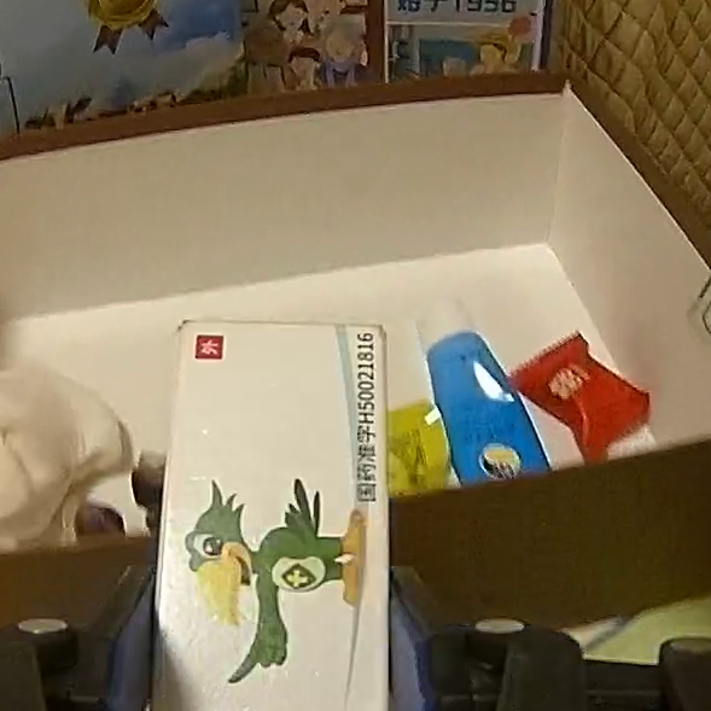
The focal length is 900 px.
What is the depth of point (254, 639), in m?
0.14
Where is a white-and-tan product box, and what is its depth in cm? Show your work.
Pixel: (269, 676)
Edge pixels: (157, 574), (386, 579)
Span in pixels = √((386 − 157)² + (579 − 574)²) = 229 px
Real span ≈ 3.9 cm
Distance from the camera = focal length × real span ÷ span in pixels = 900 × 3.9 ÷ 229 = 15.3 cm
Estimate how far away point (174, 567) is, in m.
0.15
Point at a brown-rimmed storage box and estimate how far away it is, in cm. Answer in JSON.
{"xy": [68, 251], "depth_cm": 48.1}
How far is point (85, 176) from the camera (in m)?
0.45
